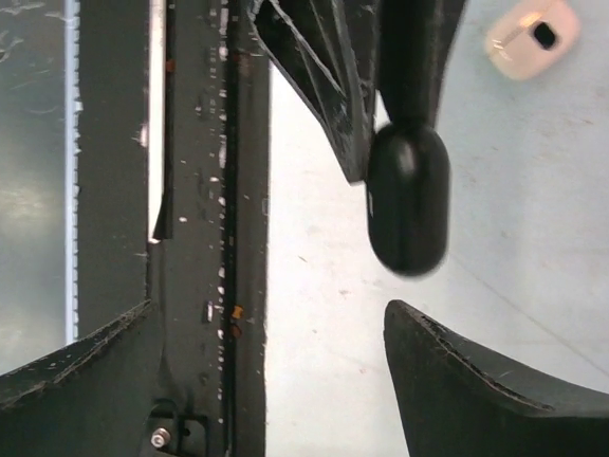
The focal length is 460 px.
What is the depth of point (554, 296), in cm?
31.4
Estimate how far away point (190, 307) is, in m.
0.349
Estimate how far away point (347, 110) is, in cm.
16.8
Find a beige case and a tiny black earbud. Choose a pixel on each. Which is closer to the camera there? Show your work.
Beige case: pixel (520, 57), depth: about 29.4 cm
Tiny black earbud: pixel (408, 180), depth: about 16.6 cm
Comparison: 16.6 < 29.4
Answer: tiny black earbud
